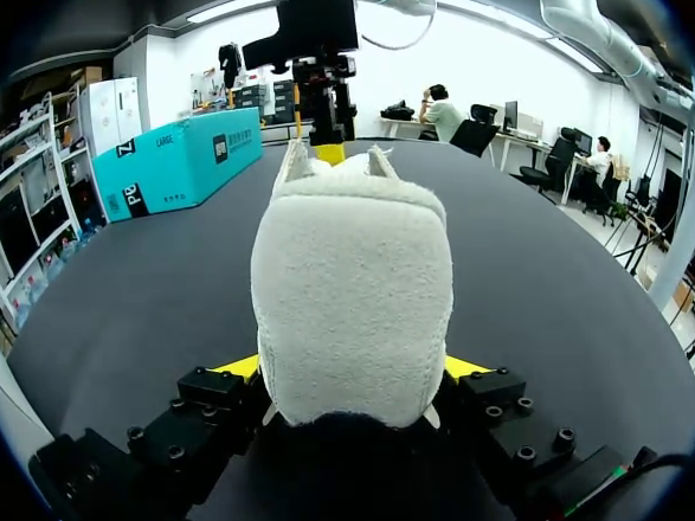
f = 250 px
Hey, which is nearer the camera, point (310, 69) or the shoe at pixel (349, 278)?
the shoe at pixel (349, 278)
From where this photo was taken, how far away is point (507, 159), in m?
2.80 metres
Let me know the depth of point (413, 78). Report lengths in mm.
2363 millimetres
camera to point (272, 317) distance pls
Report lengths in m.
0.06 metres
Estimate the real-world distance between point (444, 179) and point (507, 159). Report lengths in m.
3.37 metres
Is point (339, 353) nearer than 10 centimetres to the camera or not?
yes
